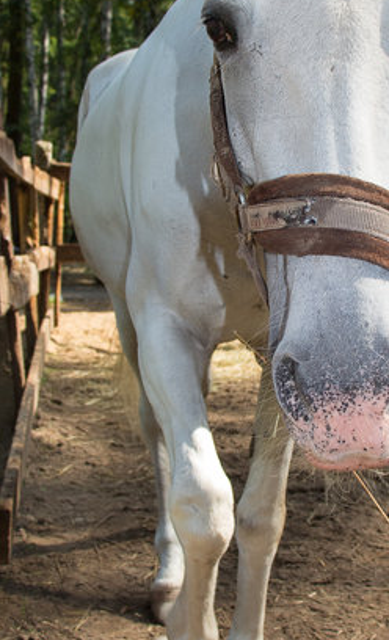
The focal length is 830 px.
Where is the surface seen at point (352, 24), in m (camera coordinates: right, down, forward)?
(0.28, -0.52, 1.43)

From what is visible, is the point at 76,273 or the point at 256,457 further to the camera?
the point at 76,273

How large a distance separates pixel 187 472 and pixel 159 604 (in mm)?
1205

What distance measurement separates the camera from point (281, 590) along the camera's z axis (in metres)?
2.95

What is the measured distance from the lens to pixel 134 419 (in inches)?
163

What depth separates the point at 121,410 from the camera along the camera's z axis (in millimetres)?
5699

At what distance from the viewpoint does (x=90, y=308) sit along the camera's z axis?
1122 cm

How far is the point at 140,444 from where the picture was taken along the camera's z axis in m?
4.96

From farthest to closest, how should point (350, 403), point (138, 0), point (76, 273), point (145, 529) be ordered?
point (76, 273) → point (138, 0) → point (145, 529) → point (350, 403)

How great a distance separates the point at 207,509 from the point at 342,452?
0.61 m

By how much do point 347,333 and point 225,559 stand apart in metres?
2.28

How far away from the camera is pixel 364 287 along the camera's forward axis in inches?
51.5

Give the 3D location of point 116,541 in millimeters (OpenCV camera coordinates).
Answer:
(-320, 926, 3523)

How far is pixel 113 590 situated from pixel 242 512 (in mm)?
1044

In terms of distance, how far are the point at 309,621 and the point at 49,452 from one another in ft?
7.74

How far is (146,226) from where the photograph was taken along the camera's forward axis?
2135 millimetres

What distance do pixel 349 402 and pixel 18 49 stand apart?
44.5 feet

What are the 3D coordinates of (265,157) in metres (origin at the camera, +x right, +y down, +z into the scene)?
(0.13, -0.29, 1.48)

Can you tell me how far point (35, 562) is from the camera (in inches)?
129

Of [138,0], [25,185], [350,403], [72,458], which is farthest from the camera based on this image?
[138,0]

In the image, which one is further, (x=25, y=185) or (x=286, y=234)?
(x=25, y=185)

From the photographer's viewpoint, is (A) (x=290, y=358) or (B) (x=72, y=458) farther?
(B) (x=72, y=458)

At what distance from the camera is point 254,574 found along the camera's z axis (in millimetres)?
2234
